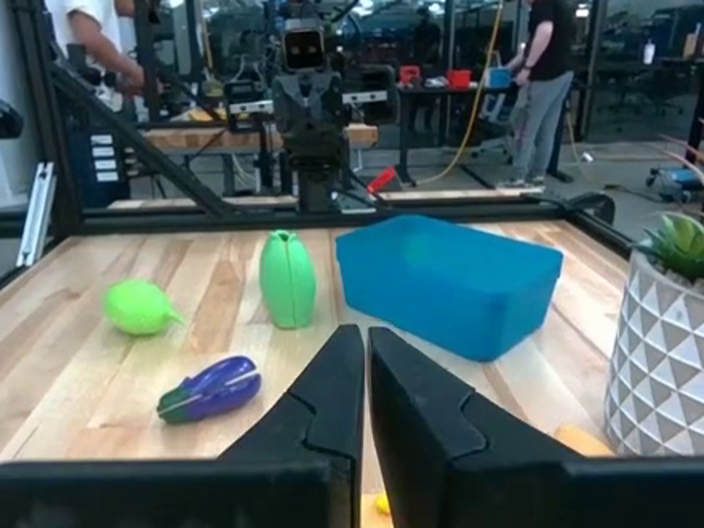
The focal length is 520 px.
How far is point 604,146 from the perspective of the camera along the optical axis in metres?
5.23

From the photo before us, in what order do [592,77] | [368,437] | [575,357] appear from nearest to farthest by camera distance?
[368,437]
[575,357]
[592,77]

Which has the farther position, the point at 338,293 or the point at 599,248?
the point at 599,248

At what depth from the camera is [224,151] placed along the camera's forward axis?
173.6 cm

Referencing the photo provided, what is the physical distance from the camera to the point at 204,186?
732 millimetres

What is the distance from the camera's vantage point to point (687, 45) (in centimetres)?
387.9

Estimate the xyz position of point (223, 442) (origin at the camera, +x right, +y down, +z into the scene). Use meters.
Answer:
(-0.086, 0.118, 0.342)

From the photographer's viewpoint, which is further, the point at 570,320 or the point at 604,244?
the point at 604,244

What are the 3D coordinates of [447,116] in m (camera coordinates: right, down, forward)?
(0.857, -1.341, 4.752)

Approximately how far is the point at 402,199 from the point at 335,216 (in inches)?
5.05

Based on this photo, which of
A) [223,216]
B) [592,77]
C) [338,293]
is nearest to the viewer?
[338,293]

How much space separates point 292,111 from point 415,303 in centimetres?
25.3

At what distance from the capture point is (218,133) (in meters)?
1.72

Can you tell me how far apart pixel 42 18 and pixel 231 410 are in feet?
1.91

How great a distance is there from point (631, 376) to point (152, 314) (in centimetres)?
37.0

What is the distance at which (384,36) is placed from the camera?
4336 mm

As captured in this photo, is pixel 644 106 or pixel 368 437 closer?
pixel 368 437

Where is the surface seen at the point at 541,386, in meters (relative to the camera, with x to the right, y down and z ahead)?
(0.144, 0.093, 0.403)

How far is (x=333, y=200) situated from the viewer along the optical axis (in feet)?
2.48

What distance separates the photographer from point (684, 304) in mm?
268

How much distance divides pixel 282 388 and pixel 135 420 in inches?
4.26

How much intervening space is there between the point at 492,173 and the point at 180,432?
181.45 inches

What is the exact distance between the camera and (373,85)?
1.850 feet
